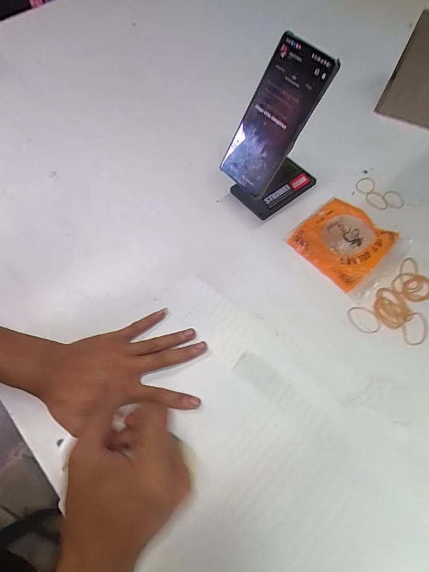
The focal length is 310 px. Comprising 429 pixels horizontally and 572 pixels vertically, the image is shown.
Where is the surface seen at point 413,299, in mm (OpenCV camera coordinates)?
(260, 17, 405)

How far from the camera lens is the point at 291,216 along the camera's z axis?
467 millimetres

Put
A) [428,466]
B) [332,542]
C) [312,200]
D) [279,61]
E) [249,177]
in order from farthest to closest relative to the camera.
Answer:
[312,200], [249,177], [279,61], [428,466], [332,542]

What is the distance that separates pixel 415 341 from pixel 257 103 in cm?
34.4

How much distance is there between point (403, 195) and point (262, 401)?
389 mm

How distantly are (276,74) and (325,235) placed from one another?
201mm

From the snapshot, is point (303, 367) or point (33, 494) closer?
point (303, 367)

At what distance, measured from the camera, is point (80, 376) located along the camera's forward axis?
33.0cm

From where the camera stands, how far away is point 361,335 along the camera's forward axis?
38.6 centimetres

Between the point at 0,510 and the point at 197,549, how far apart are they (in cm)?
28.6

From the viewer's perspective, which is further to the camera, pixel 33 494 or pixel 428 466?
pixel 33 494

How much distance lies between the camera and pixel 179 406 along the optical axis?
33.3cm

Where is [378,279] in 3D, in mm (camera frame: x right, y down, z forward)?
(218, -9, 412)

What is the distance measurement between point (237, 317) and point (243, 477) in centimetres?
17.5

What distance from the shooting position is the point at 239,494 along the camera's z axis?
296 millimetres

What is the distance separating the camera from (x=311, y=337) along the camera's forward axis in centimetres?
38.1

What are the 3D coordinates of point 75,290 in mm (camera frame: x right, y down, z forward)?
(-259, 8, 579)

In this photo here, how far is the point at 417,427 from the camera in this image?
334 millimetres

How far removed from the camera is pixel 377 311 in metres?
0.399

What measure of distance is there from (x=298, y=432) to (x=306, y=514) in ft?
0.223

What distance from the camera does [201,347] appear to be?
0.365m

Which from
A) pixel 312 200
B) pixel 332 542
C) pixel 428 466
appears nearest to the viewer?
pixel 332 542

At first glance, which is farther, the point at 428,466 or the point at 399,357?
the point at 399,357
